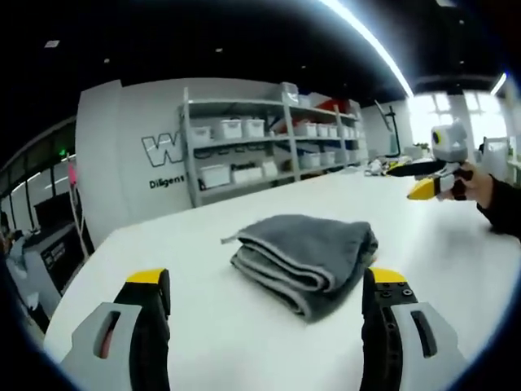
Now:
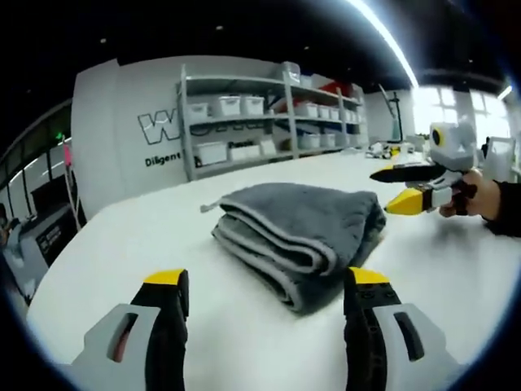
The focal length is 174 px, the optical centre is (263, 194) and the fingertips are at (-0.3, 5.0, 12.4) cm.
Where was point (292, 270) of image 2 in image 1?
[302, 290]
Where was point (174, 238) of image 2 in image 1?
[195, 266]
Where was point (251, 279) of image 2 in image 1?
[268, 298]
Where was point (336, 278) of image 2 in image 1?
[336, 293]
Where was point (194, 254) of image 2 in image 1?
[218, 281]
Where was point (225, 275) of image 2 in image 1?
[248, 297]
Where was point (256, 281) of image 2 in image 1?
[273, 299]
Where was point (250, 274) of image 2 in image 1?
[268, 295]
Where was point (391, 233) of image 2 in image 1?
[387, 250]
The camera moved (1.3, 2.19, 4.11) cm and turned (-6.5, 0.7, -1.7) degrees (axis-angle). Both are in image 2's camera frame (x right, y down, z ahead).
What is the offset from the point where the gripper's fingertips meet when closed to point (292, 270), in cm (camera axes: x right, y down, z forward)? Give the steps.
In image 1: (302, 290)
Lens distortion: too large to triangulate
Estimated depth ≈ 13.7 cm
Right of the camera ≈ 2.5 cm
Down from the camera ≈ 6.5 cm
Offset = (right, down, depth) - fingertips = (2.5, 6.5, 13.7) - (-0.3, 5.0, 12.4) = (2.8, 1.5, 1.3) cm
Would closing now pinch that exact spot? maybe
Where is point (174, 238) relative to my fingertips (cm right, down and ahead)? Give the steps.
In image 1: (195, 266)
Lens distortion: too large to triangulate
Estimated depth ≈ 26.2 cm
Right of the camera ≈ -15.2 cm
Down from the camera ≈ 7.5 cm
Offset = (right, down, depth) - fingertips = (-15.2, 7.5, 26.2) - (-0.3, 5.0, 12.4) = (-14.9, 2.5, 13.8) cm
Would closing now pinch that exact spot? no
